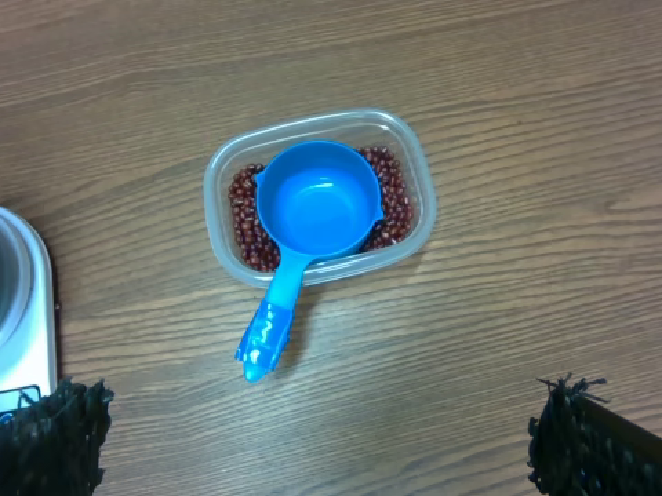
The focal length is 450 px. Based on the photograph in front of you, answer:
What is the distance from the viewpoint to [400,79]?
1.368ft

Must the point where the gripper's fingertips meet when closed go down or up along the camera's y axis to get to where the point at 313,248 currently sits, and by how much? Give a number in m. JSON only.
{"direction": "up", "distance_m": 0.034}

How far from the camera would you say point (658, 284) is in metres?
0.370

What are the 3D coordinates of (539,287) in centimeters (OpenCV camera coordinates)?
(17.3, 3.3, 37.1)

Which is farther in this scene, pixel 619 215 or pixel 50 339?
pixel 619 215

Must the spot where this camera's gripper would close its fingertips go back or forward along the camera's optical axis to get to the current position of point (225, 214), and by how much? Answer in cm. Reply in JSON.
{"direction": "forward", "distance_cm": 23.2}

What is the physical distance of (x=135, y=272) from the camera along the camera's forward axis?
377 mm

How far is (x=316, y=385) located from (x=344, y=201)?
0.148m

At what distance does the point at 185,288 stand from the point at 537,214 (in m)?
0.306

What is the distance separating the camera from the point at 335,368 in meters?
0.358

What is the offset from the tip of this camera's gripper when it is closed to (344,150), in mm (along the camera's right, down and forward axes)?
(10, -105, 229)

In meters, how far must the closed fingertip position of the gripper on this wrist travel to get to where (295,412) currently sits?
0.274

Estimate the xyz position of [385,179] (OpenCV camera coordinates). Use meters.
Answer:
(0.042, -0.053, 0.347)

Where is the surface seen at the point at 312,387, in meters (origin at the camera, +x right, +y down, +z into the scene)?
(-0.015, 0.111, 0.355)

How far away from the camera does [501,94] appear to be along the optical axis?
0.412m

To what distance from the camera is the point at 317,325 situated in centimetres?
36.5

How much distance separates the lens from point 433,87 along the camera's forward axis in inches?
16.33

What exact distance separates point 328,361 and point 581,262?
22.6 centimetres

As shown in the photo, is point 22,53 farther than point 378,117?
Yes

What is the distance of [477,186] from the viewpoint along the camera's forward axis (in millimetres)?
392

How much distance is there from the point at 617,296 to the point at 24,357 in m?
0.475

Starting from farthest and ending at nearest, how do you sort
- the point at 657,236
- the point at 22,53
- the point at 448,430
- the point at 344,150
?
the point at 22,53 > the point at 657,236 > the point at 448,430 > the point at 344,150

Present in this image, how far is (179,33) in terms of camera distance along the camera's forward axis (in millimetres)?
432

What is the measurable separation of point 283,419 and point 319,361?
0.052 meters

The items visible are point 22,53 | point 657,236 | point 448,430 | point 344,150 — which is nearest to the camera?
point 344,150

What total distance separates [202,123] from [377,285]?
0.217 metres

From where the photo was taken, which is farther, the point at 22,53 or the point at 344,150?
the point at 22,53
